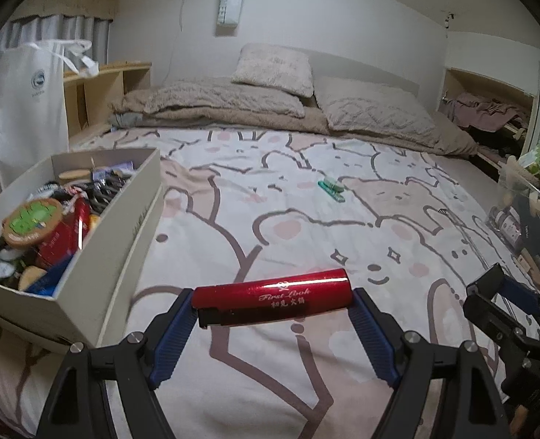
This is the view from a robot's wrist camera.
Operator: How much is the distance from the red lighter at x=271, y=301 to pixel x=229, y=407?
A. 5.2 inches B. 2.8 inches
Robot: A
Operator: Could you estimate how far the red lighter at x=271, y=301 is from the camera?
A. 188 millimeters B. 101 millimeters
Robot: B
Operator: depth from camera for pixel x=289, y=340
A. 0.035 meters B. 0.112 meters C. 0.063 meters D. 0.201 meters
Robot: D
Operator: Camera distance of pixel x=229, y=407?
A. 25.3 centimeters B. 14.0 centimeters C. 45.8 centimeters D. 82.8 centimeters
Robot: B
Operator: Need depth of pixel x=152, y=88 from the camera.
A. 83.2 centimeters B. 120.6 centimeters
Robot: A
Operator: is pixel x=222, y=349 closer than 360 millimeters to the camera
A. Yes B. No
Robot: A
